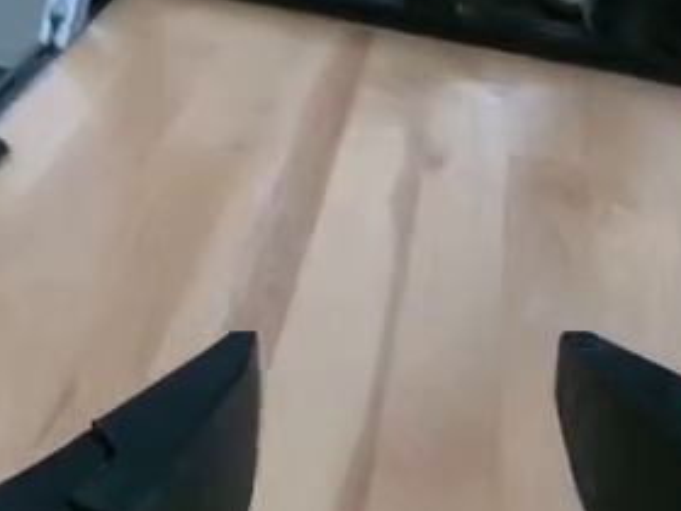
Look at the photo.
The depth of the spot at (543,246) is 396 mm.
Looking through the camera, the spot at (154,329) is about 326 mm away.
The spot at (499,504) lies at roughly 286 mm from the camera.
The straight-line distance between the spot at (672,137) and the spot at (499,504) is 301 mm.
Judging by eye, the spot at (237,375) is 90 mm from the camera.
Measured from the camera, the spot at (589,259) is 394 mm away.
